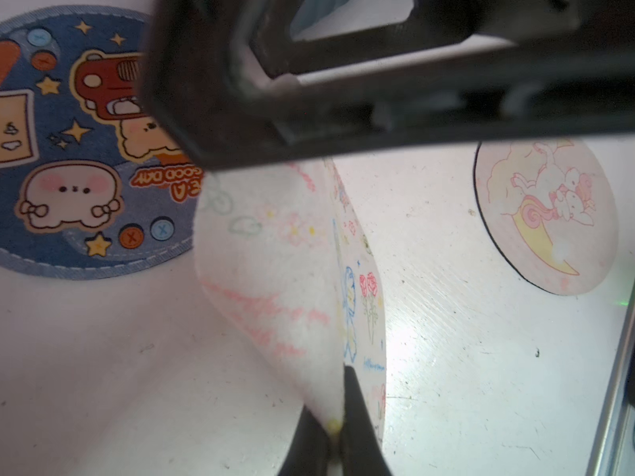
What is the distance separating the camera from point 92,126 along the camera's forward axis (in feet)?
0.584

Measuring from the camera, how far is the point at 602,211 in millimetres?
265

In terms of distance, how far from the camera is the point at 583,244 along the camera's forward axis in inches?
9.82

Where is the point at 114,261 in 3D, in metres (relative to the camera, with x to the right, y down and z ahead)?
(-0.121, 0.013, 0.165)

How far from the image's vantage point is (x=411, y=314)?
0.655 ft

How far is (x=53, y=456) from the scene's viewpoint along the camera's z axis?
144 millimetres

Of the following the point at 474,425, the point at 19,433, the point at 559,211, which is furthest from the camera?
the point at 559,211

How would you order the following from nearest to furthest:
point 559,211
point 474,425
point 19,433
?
point 19,433, point 474,425, point 559,211

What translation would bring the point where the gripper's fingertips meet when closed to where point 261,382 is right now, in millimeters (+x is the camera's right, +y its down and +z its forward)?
(-39, 36, 74)

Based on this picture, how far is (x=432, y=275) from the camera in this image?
0.688ft

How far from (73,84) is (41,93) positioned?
18mm

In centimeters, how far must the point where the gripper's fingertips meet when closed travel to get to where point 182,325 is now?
11.2

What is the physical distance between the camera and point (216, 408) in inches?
6.39

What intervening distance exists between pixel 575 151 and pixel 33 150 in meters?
0.464

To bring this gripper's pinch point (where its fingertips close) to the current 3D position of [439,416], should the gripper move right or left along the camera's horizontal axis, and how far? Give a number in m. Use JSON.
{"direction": "right", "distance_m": 0.083}

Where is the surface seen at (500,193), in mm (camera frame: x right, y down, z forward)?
(170, -39, 239)

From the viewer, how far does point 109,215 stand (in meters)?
0.170

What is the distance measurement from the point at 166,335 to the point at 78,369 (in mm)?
44

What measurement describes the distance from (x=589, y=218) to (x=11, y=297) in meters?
0.458

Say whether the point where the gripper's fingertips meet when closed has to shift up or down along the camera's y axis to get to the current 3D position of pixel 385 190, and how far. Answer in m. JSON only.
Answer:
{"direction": "up", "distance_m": 0.085}

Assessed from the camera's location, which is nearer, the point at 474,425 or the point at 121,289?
the point at 121,289

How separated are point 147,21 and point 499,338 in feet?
1.160

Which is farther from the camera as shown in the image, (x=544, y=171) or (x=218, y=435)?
(x=544, y=171)

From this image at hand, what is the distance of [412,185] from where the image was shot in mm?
223

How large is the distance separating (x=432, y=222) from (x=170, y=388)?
0.214m

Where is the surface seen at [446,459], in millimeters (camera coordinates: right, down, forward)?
(90, 143, 183)
